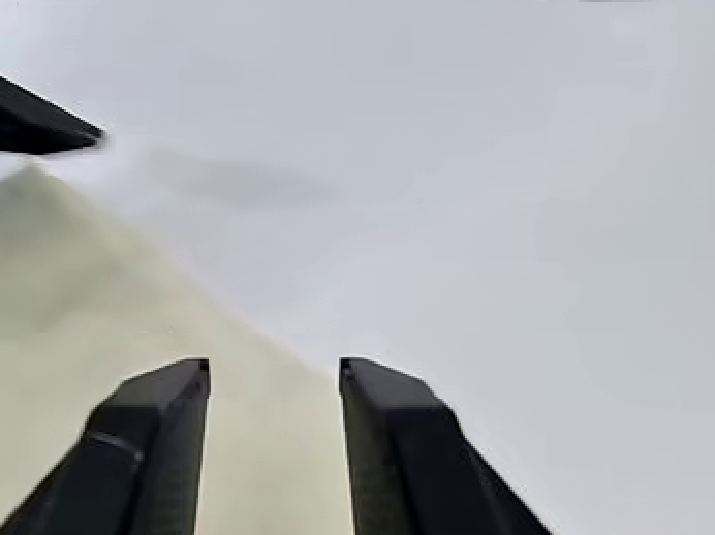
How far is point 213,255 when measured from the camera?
0.697 ft

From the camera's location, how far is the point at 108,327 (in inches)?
7.41

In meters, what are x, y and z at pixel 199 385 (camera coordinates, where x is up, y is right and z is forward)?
(-0.017, -0.023, 0.088)

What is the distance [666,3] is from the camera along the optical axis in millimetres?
305

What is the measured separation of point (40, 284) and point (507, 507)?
18.7cm

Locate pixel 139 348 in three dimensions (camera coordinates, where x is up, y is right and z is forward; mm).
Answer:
(-24, -66, 182)

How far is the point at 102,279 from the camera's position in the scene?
0.204m

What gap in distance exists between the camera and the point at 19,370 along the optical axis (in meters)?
0.177

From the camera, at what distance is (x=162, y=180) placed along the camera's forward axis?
245 millimetres

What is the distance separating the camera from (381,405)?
7.4 cm

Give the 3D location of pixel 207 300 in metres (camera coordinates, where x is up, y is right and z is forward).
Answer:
(-0.010, -0.048, 0.196)

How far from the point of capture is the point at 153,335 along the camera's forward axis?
0.185 meters

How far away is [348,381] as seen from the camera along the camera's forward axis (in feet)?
0.297
